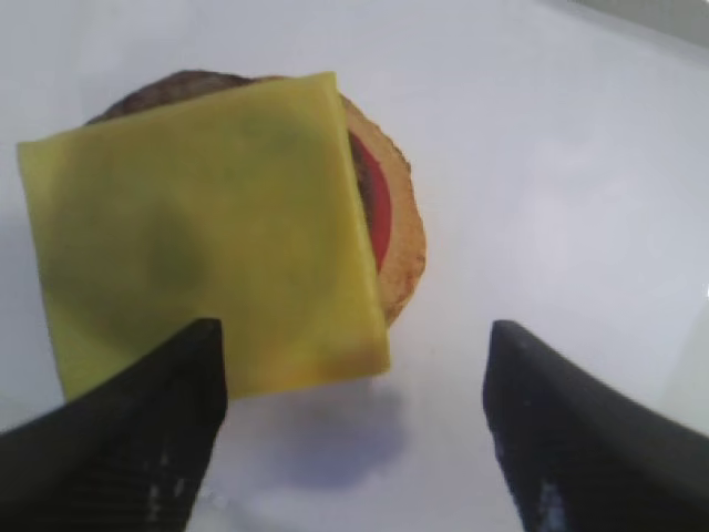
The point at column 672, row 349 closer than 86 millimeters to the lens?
no
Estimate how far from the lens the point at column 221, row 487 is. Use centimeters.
About 18.8 centimeters.
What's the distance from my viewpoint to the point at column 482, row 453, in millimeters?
The depth is 183 millimeters.
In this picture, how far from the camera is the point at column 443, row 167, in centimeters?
It's 18.3 centimeters away.
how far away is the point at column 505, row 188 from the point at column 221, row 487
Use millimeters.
Approximately 141 millimeters.
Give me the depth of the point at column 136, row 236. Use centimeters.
About 14.9 centimeters.
